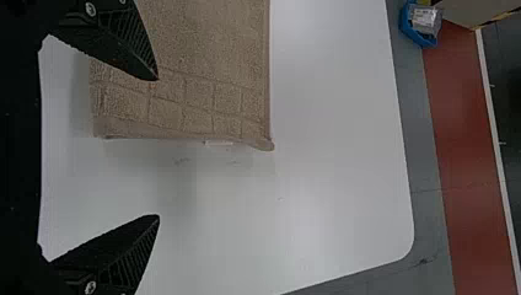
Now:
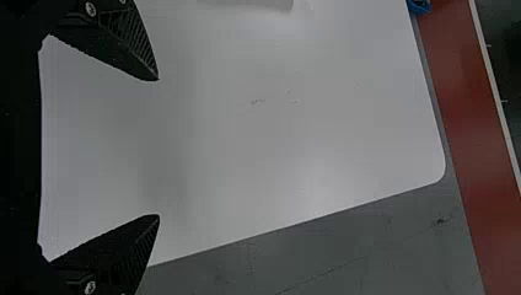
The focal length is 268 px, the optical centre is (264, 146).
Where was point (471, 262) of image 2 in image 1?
out of view
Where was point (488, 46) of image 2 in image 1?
[491, 85]
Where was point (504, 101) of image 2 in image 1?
[502, 143]
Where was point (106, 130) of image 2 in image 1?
out of view
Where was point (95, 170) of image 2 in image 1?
out of view
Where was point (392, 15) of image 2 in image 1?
[372, 64]
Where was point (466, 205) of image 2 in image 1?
[452, 247]
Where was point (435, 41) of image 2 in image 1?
[438, 74]
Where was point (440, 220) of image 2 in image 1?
[424, 260]
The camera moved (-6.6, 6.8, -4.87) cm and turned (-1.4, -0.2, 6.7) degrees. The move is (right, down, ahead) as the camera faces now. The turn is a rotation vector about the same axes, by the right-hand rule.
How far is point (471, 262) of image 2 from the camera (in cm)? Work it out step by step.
Match in image 1: out of view, so can't triangulate
Depth by eye ≈ 174.6 cm
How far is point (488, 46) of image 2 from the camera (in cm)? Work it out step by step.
Match in image 1: (491, 85)
Lens distortion: small
Corrected for the turn = (491, 85) rotated by (1.4, 0.2, -6.7) degrees = (485, 51)
Disparity in y = 51 - 46 = 5 px, too small to triangulate
Depth by eye ≈ 243.2 cm
